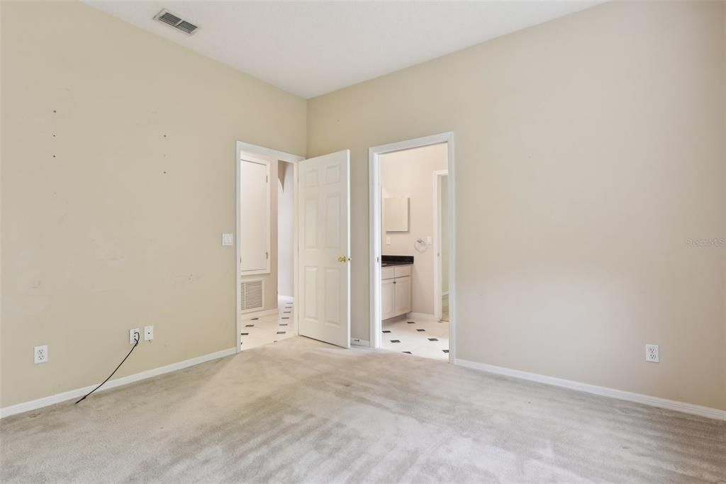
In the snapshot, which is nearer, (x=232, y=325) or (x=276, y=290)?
(x=232, y=325)

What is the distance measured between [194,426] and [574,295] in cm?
279

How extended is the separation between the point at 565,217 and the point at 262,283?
14.5 feet

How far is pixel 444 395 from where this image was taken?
267cm

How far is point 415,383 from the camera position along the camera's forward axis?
2910 millimetres

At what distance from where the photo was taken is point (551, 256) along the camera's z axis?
9.50 feet

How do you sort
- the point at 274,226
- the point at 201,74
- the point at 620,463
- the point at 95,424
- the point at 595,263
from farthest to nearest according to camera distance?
the point at 274,226 → the point at 201,74 → the point at 595,263 → the point at 95,424 → the point at 620,463

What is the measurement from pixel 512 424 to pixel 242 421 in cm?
167

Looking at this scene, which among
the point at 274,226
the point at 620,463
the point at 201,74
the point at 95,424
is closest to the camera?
the point at 620,463

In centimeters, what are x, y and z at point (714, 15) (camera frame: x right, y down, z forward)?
(222, -143, 231)

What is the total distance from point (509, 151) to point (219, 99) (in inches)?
108

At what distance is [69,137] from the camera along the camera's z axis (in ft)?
8.66

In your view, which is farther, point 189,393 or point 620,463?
point 189,393

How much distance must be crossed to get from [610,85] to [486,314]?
1.98 metres

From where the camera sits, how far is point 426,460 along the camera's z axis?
6.12ft

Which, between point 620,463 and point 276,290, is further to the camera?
point 276,290

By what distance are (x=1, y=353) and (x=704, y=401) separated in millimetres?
4539

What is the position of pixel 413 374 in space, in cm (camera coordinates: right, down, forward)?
(43, 112, 310)

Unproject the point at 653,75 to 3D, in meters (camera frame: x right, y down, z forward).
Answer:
(1.98, -1.14, 2.50)

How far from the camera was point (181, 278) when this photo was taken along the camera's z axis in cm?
329

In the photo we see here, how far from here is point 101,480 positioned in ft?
5.65

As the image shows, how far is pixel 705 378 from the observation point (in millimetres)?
2354

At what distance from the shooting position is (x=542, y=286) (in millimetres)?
2938
